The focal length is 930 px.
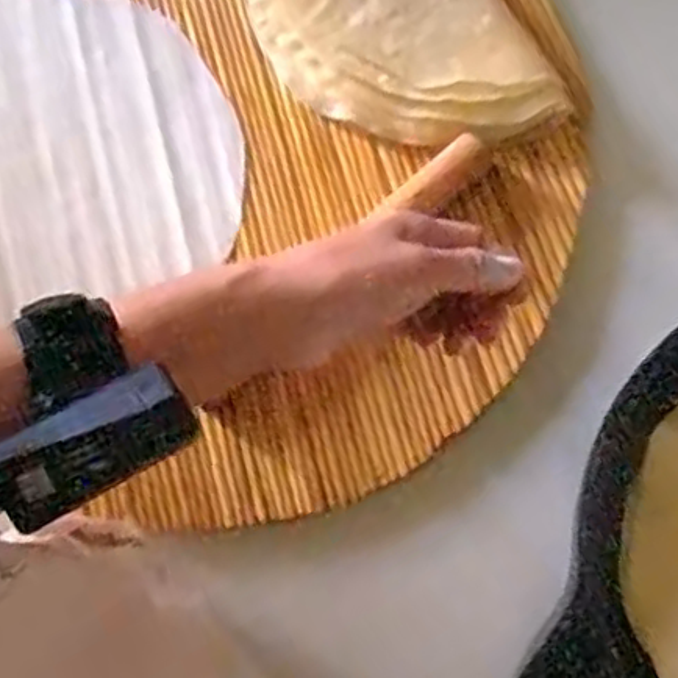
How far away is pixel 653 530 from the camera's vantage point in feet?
1.483

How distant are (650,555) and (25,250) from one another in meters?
0.377

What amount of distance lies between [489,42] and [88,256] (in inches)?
10.44

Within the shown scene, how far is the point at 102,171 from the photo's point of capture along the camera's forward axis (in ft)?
1.811

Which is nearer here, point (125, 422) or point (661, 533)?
point (125, 422)

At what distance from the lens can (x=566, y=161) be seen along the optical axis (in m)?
0.528

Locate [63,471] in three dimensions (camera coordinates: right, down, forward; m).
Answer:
(-0.096, 0.045, 0.334)

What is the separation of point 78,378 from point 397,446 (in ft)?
0.685

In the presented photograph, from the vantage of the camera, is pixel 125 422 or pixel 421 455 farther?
pixel 421 455

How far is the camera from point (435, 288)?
388 millimetres

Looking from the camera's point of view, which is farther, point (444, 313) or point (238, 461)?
point (238, 461)

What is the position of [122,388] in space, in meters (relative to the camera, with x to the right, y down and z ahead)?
(-0.077, 0.017, 0.341)

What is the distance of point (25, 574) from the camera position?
298 millimetres

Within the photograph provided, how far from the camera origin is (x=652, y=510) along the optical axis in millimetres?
455

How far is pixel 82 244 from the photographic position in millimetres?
547

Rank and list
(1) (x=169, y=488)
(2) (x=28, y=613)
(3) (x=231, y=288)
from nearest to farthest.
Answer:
(2) (x=28, y=613) < (3) (x=231, y=288) < (1) (x=169, y=488)

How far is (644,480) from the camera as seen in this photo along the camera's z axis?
1.510ft

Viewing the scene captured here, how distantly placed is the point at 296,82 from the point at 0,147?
17.7 cm

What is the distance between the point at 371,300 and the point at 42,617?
16.7 centimetres

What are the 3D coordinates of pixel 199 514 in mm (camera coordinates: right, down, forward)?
(-73, 92, 503)

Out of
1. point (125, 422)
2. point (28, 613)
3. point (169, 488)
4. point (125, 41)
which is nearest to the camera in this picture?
point (28, 613)

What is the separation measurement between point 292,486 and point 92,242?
185 millimetres

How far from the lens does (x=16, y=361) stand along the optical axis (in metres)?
0.349
